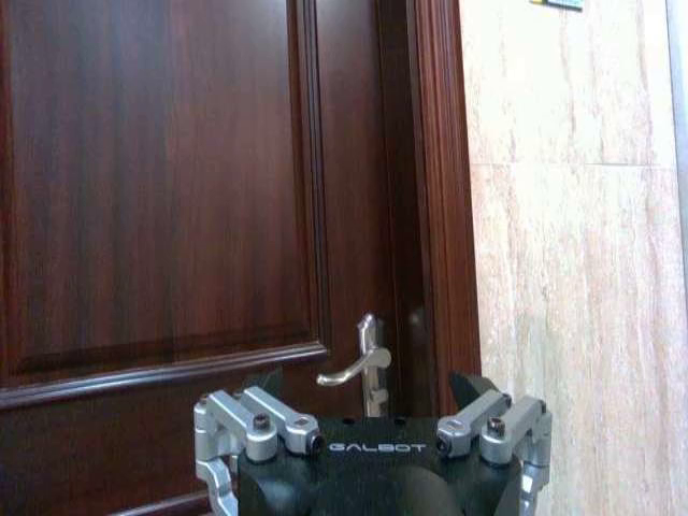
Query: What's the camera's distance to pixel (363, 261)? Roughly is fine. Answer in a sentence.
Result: The z-distance from the camera to pixel (363, 261) is 23 inches.
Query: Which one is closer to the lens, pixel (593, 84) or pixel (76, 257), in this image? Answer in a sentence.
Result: Of the two, pixel (593, 84) and pixel (76, 257), the one nearest the camera is pixel (76, 257).
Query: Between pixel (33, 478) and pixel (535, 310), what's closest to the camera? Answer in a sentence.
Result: Between pixel (33, 478) and pixel (535, 310), the lens is nearest to pixel (33, 478).
